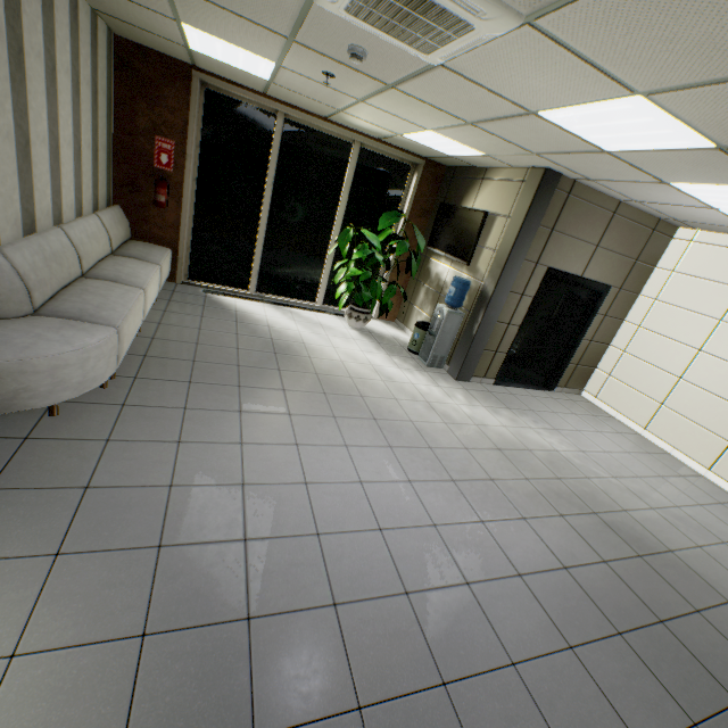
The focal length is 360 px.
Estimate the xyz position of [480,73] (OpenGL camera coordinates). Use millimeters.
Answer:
(880, 2194, -2748)

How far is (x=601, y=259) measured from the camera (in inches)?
233

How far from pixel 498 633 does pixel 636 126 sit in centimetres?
381

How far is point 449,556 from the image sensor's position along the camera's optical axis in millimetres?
2760

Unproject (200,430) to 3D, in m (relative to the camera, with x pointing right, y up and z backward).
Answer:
(-1.46, -0.59, -3.25)

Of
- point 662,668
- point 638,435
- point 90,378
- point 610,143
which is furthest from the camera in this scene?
point 638,435

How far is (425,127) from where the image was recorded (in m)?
4.78

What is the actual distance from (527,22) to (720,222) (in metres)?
4.90

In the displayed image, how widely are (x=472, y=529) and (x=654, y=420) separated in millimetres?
5006

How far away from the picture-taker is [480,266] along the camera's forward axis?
5883 mm

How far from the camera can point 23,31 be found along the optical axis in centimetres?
292

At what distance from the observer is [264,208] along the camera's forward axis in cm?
659

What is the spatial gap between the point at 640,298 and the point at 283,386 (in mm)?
6470

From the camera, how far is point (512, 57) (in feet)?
7.82

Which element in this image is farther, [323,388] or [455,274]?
[455,274]

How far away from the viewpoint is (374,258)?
700 cm

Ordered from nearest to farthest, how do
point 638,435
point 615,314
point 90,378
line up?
1. point 90,378
2. point 638,435
3. point 615,314

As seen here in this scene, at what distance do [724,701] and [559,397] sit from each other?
4.92 m

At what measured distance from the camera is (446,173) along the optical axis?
23.3 ft

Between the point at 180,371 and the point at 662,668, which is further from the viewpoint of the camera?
the point at 180,371

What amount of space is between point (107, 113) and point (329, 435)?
215 inches

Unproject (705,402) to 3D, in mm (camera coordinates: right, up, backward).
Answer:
(5187, -578, -5523)

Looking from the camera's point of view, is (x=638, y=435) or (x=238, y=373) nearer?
(x=238, y=373)
